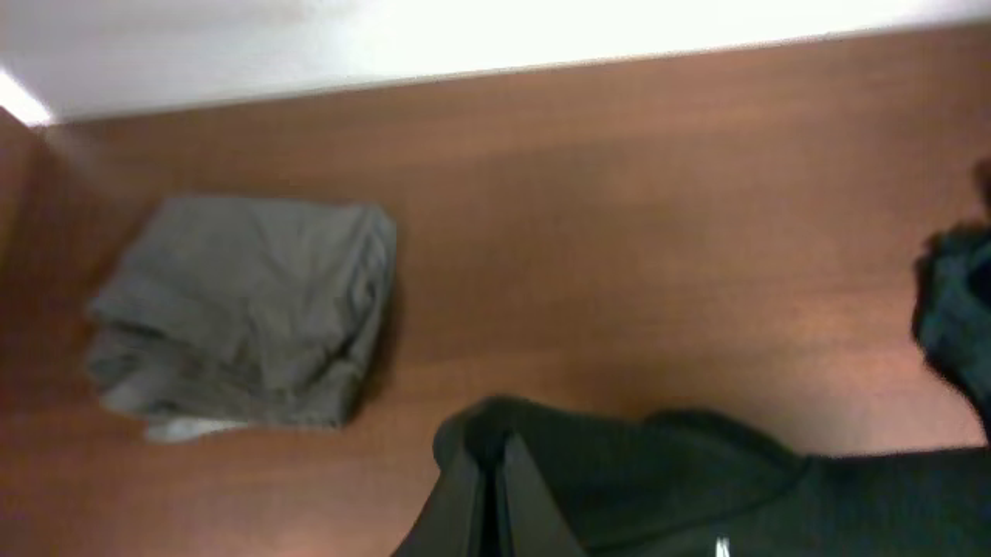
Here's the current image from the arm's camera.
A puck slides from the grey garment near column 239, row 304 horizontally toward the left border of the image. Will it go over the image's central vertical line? No
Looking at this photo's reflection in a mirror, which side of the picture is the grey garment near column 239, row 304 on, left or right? Right
